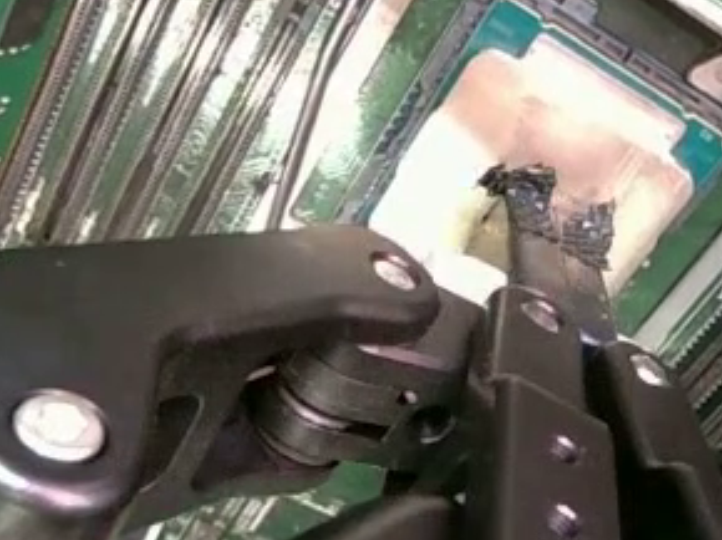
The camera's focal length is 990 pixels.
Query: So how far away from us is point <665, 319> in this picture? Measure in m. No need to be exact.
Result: Somewhere near 0.18 m.
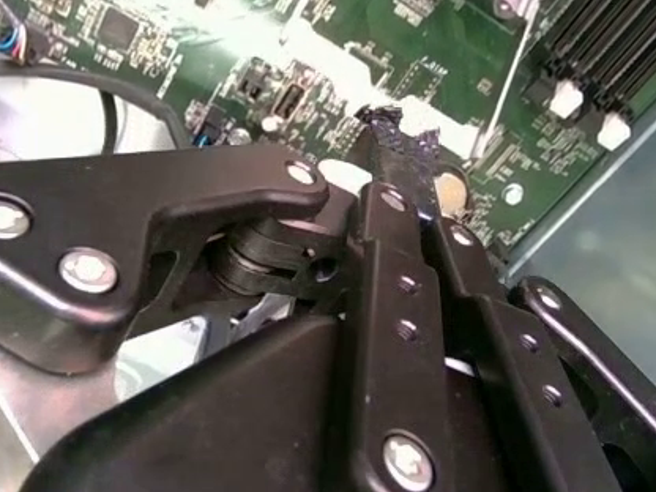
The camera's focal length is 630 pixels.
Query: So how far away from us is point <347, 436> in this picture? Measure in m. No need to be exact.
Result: Somewhere near 0.06 m.
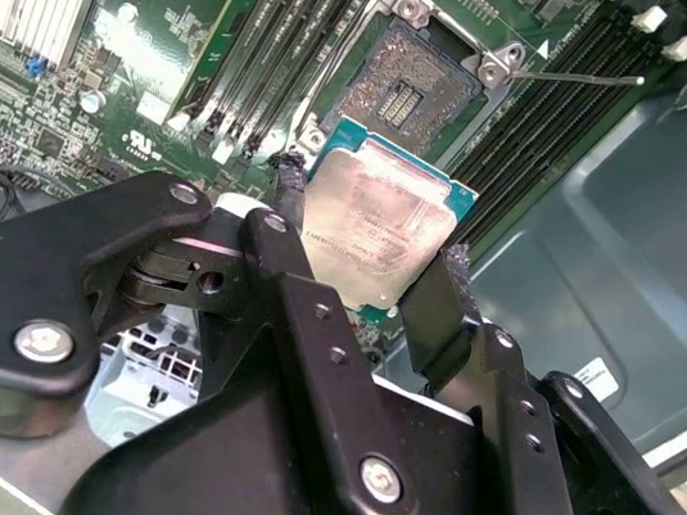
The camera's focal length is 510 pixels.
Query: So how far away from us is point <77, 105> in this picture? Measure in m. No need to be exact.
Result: Somewhere near 0.24 m.
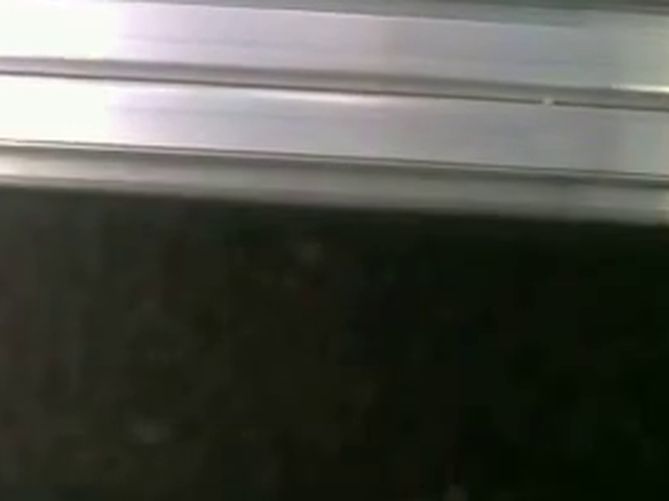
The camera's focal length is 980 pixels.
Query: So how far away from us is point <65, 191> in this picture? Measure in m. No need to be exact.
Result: Somewhere near 0.20 m.
